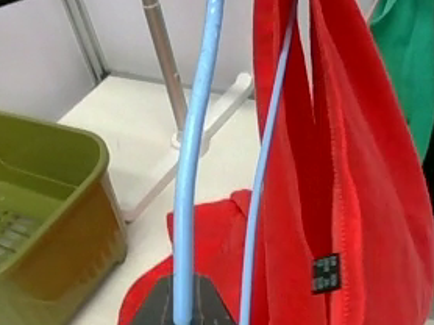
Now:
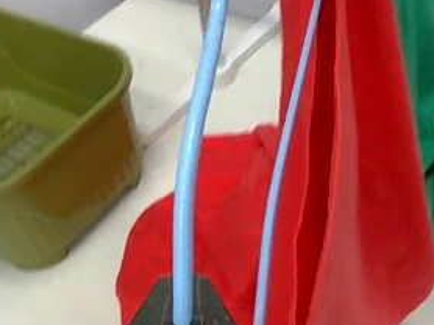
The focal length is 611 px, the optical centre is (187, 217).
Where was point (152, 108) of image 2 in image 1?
[131, 185]
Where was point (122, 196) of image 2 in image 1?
[110, 272]
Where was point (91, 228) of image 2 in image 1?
[83, 307]
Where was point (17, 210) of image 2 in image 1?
[10, 296]
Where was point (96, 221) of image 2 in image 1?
[87, 299]
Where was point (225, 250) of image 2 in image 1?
hidden
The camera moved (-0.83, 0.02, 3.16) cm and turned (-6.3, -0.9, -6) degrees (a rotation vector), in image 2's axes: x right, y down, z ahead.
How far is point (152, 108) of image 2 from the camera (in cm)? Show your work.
Match in image 1: (131, 185)
Lens distortion: small
Without the rotation = (131, 185) rotated by (6.3, 0.9, 6) degrees = (147, 112)
Disparity in x = 147 - 152 = -5 px, too small to triangulate
Depth ≈ 91.8 cm
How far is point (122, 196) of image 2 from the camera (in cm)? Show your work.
Match in image 1: (110, 272)
Lens distortion: small
Without the rotation = (110, 272) rotated by (6.3, 0.9, 6) degrees = (118, 197)
Disparity in x = 118 - 122 = -4 px, too small to triangulate
Depth ≈ 80.7 cm
